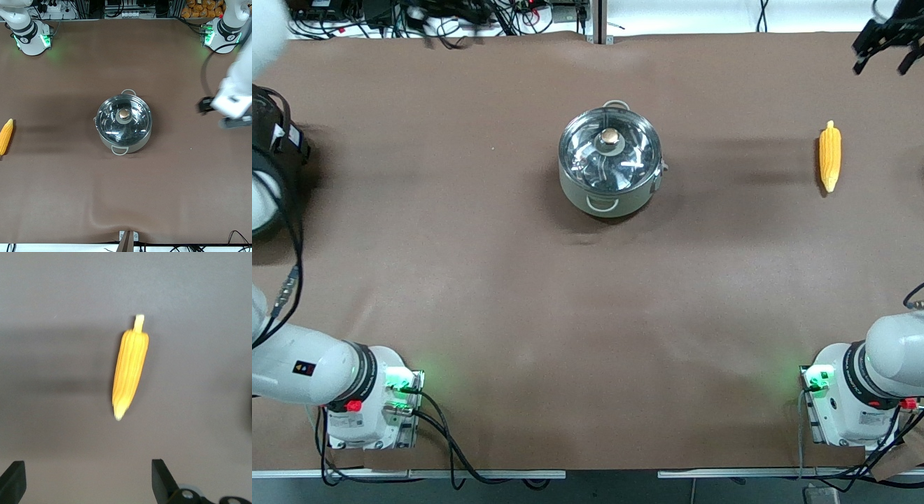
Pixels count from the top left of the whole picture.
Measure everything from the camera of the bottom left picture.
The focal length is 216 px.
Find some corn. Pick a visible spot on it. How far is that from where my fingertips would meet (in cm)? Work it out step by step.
Where the fingertips would meet: at (89, 462), depth ≈ 16.4 cm
Corn: at (130, 372), depth ≈ 39.1 cm
Ahead = object depth − fingertip depth = 39.1 − 16.4 = 22.7 cm
Right of the fingertips ≈ 6.0 cm
Down from the fingertips ≈ -8.1 cm
Distance = √(ahead² + right² + down²) = √(22.7² + 6.0² + (-8.1)²) = 24.8 cm
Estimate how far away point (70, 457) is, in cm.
51.1
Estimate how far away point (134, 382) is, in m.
0.399
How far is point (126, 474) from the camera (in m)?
0.517
